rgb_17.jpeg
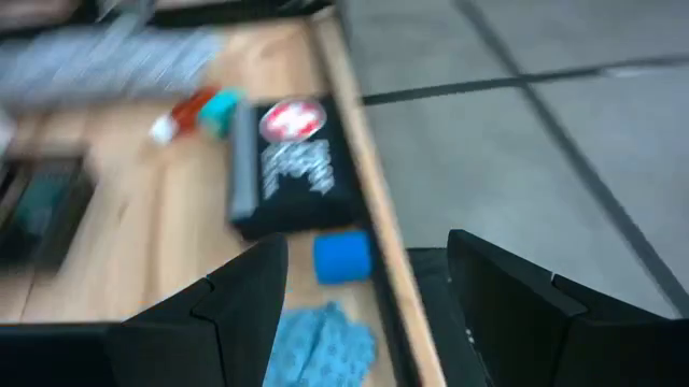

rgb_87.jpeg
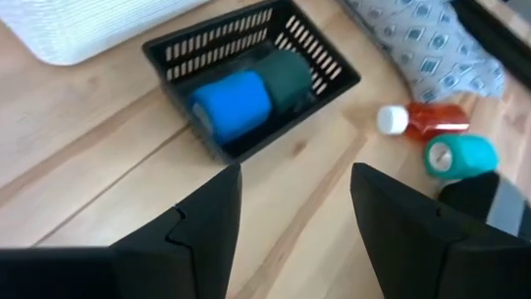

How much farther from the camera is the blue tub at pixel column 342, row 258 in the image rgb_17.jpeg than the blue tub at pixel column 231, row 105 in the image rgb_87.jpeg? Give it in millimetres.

99 millimeters

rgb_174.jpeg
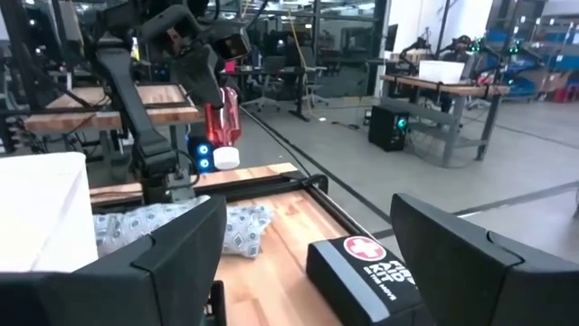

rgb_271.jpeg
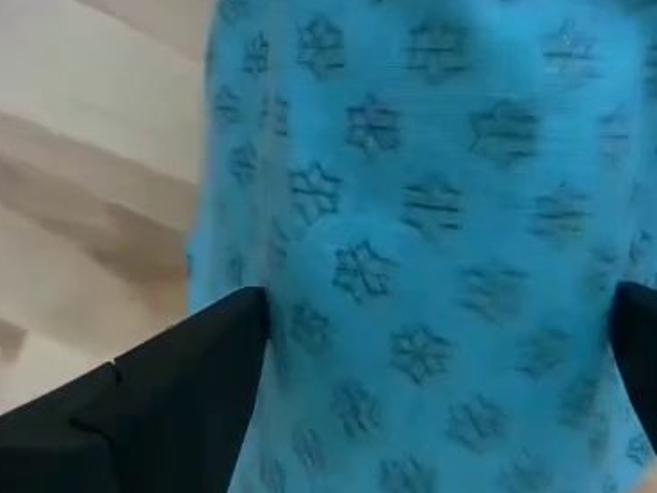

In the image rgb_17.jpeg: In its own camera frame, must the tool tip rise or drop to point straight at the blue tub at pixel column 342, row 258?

down

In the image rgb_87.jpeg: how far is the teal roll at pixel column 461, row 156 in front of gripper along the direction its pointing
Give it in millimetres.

approximately 181 millimeters

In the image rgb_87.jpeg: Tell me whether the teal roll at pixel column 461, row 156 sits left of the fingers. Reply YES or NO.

NO

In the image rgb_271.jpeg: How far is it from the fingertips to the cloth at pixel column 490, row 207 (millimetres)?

approximately 31 millimeters

